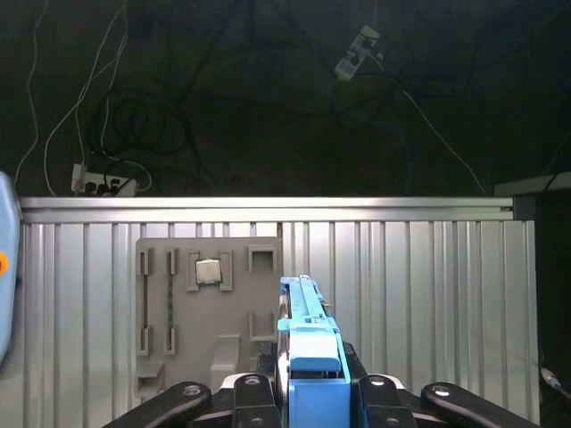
From the grey moulded fixture tray near [177, 357] to the disk near [208, 271] it is 133 millimetres.
From the ribbed aluminium table near [428, 295] to point [32, 71] it is 1542 millimetres.
From point [50, 166] to point [408, 322] it is 1343 millimetres.
From point [183, 399] to point [535, 100] it is 1832 millimetres.
From point [203, 135] to point [90, 223] it is 898 millimetres.
